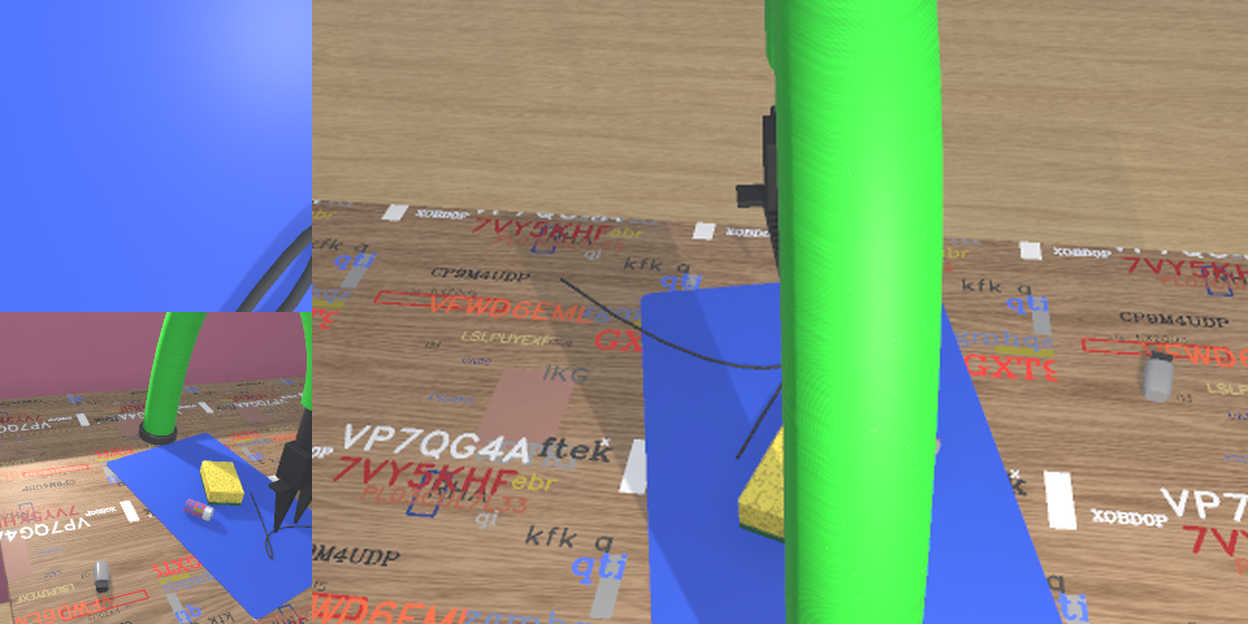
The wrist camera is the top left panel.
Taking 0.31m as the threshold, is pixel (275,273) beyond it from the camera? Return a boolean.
False
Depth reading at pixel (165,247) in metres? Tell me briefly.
The depth is 0.179m.
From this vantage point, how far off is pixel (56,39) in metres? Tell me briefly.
The depth is 0.164m.
